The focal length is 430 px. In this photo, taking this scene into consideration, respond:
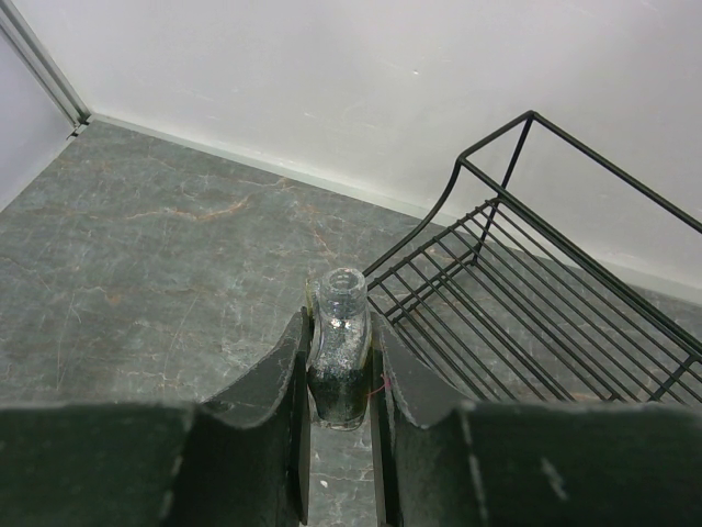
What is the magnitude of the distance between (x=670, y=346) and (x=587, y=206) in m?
0.186

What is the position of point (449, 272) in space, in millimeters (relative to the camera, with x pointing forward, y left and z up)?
(546, -127, -11)

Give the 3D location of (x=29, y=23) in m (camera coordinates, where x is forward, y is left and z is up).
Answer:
(0.632, 0.476, 0.358)

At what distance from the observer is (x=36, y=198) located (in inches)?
25.55

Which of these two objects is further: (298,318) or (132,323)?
(132,323)

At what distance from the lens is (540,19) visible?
0.367 m

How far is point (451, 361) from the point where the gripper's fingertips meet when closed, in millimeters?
367

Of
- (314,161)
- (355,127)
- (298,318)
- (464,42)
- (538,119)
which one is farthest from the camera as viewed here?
(314,161)

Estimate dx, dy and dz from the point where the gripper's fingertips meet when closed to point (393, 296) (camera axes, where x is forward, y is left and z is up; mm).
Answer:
(338, -52, -16)

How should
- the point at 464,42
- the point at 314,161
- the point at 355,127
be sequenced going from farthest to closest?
1. the point at 314,161
2. the point at 355,127
3. the point at 464,42

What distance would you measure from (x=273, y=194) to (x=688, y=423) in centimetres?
62.2

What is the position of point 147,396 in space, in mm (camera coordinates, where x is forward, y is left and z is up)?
(487, 231, -152)

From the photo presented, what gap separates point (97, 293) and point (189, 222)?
0.498 ft

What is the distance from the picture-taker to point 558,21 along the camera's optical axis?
0.363 meters

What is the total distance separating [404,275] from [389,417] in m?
0.459

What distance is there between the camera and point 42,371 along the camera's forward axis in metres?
0.508

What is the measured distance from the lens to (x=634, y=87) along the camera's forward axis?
38.1 cm

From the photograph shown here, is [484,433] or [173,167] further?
[173,167]

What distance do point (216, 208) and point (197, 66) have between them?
0.627 feet

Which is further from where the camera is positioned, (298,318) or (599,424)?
(298,318)

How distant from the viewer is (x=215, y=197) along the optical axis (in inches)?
24.88

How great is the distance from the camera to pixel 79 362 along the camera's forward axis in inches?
20.14

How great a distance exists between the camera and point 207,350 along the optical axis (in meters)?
0.512

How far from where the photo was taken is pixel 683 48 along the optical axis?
34.4 centimetres

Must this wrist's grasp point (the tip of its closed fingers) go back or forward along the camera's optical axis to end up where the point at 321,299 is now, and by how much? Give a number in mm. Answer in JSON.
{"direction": "back", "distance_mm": 27}

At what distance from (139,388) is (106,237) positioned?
9.29 inches

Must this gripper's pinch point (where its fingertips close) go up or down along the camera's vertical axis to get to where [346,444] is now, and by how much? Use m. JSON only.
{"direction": "down", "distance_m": 0.169}
